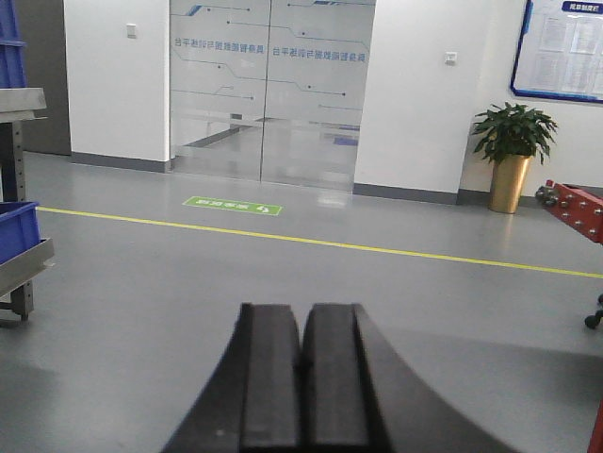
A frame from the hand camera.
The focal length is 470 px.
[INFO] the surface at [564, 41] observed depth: 4015 mm
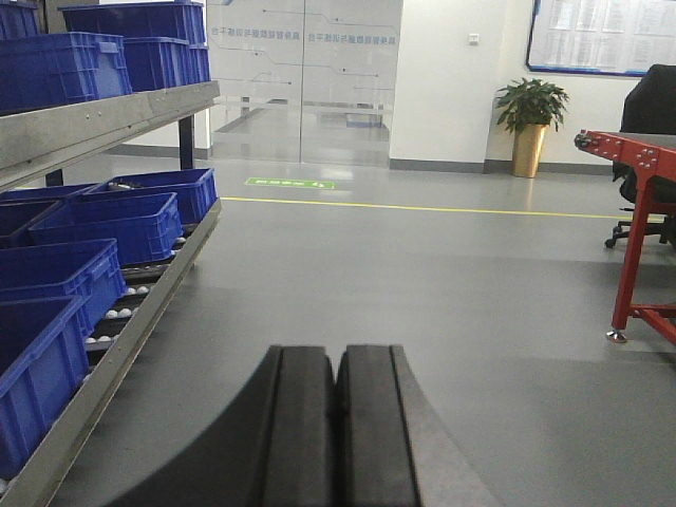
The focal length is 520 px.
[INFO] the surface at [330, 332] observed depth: 2037 mm
